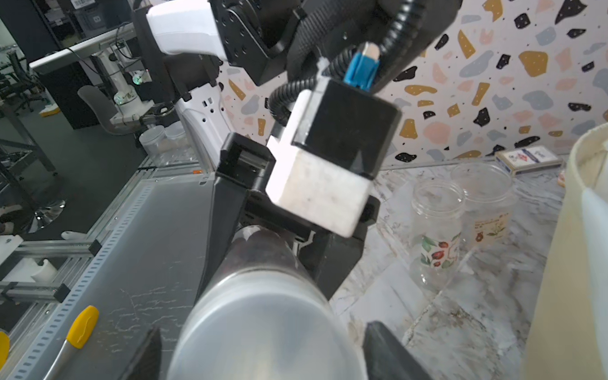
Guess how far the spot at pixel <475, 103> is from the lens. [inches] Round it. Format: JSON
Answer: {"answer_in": 28}
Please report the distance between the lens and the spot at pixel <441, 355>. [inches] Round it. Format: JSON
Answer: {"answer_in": 18}
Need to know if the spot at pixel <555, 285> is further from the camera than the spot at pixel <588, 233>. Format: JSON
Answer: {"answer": true}
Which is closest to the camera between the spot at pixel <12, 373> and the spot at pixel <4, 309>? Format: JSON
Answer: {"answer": "spot at pixel <12, 373>"}
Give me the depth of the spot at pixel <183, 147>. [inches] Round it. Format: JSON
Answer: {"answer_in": 37}
